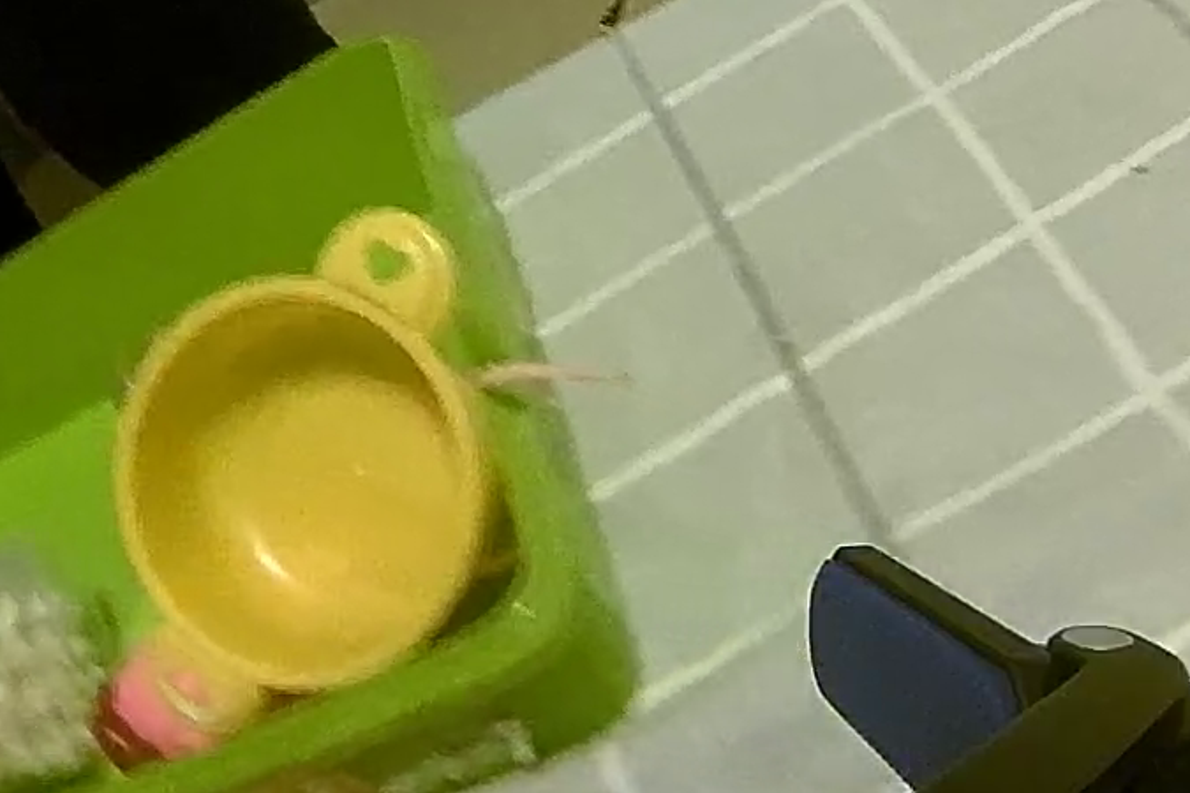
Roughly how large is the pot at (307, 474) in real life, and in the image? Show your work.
Physical size ≈ 7.9 cm
Edge pixels: (260, 280), (349, 683)
Size in the image = √((349 − 260)² + (683 − 280)²) = 413 px
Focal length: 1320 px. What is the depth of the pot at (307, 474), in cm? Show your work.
Depth = focal length × physical size / size in the image = 1320 × 7.9 / 413 = 25.2 cm
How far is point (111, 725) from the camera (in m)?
0.295
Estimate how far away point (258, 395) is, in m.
0.278
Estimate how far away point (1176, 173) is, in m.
0.280
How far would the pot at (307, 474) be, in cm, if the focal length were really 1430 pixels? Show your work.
Depth = focal length × physical size / size in the image = 1430 × 7.9 / 413 = 27.4 cm
